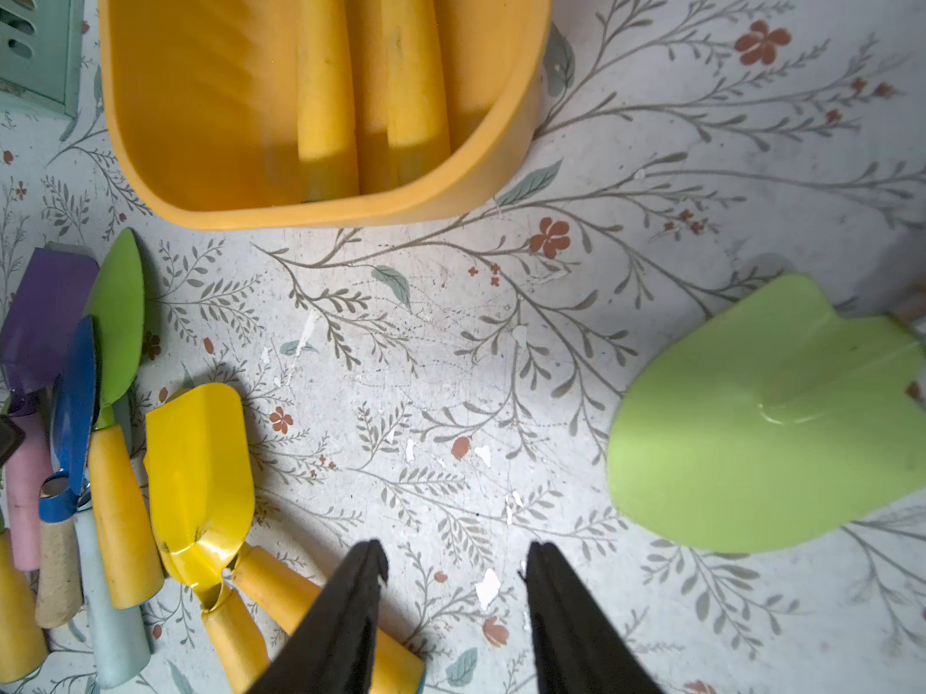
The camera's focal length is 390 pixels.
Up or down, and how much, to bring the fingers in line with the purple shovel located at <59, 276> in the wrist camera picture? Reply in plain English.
Target offset 0.9 centimeters up.
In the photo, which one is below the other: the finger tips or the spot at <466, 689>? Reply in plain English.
In the photo, the spot at <466, 689> is below the finger tips.
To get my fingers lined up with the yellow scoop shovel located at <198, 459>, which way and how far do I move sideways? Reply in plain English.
13.4 centimeters left.
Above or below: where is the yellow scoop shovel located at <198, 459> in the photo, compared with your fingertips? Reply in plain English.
The yellow scoop shovel located at <198, 459> appears above the fingertips in the photo.
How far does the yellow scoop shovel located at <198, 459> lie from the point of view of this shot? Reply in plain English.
Estimated at 20.0 centimeters.
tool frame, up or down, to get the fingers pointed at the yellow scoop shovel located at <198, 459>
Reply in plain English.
Go down.
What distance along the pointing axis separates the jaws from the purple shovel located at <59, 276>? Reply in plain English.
18.2 centimeters forward.
